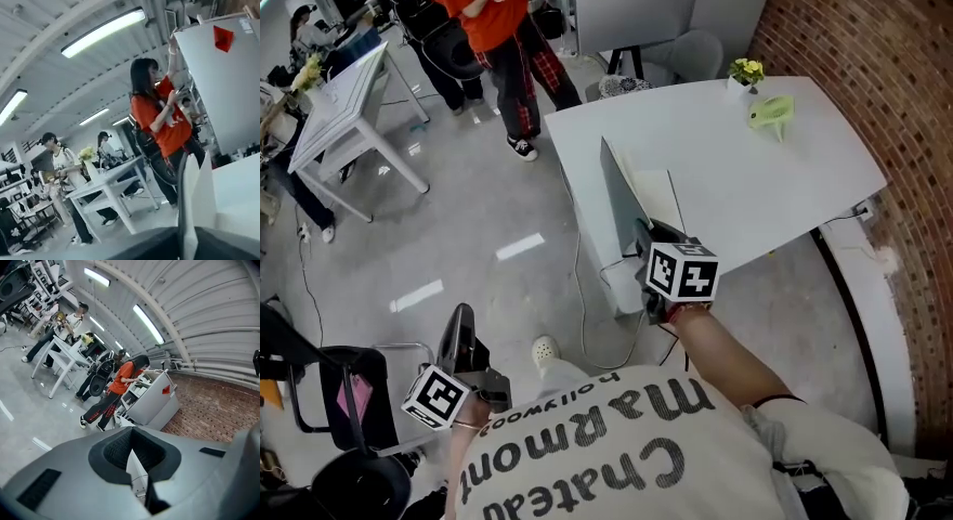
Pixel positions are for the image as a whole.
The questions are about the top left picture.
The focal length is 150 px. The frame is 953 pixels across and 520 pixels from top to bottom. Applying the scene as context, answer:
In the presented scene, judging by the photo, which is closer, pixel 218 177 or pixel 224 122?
pixel 218 177

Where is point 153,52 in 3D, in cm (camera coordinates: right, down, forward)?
(46.3, -190.9, 350.0)

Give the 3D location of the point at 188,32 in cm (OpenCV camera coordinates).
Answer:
(31.5, -62.6, 80.3)

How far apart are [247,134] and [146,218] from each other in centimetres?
173.3

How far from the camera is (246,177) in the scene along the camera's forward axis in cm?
30.9

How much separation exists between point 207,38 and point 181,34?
165mm

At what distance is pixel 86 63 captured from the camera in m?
3.22

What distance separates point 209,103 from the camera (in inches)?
29.99

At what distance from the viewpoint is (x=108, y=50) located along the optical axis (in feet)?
10.07

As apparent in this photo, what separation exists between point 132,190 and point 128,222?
1835mm

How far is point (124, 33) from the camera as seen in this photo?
2688 millimetres

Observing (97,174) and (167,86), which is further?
(97,174)

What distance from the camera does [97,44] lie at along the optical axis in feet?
9.16

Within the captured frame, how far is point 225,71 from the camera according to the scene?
2.428ft

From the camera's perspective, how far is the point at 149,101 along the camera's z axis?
1.05 m

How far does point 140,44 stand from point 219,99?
2976 mm

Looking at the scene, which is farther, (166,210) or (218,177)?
(166,210)
